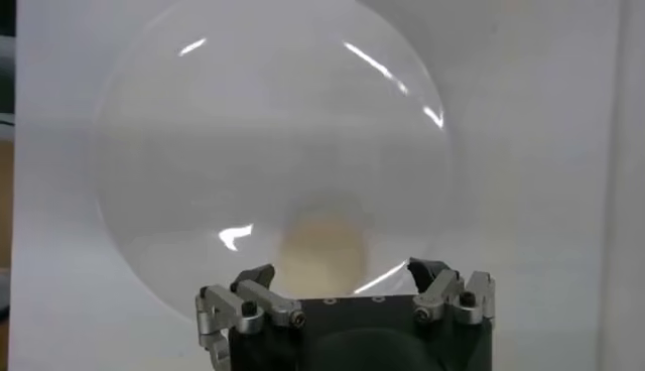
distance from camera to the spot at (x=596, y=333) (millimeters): 370
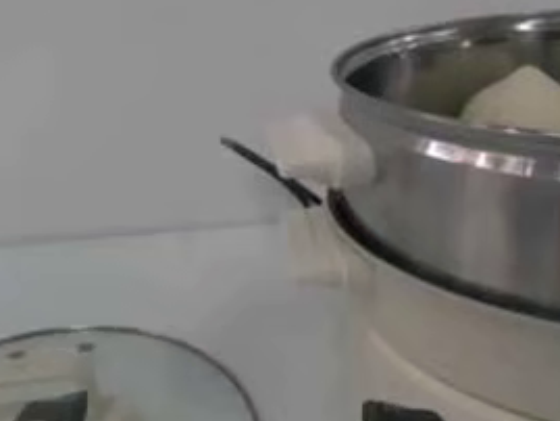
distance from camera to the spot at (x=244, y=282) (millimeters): 599
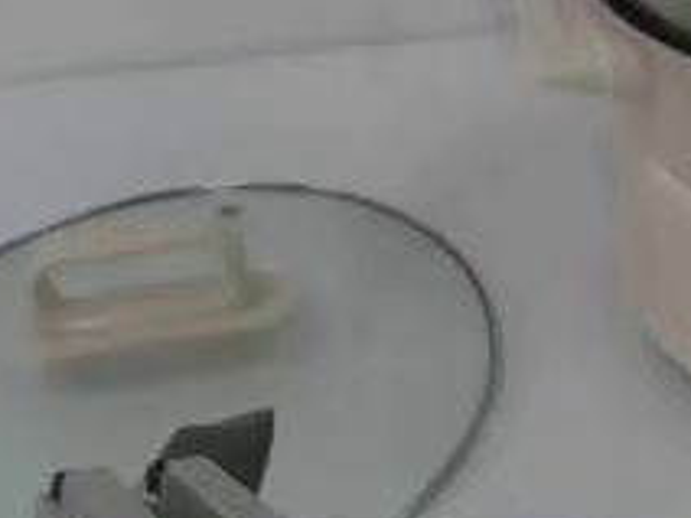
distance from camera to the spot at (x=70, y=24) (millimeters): 707
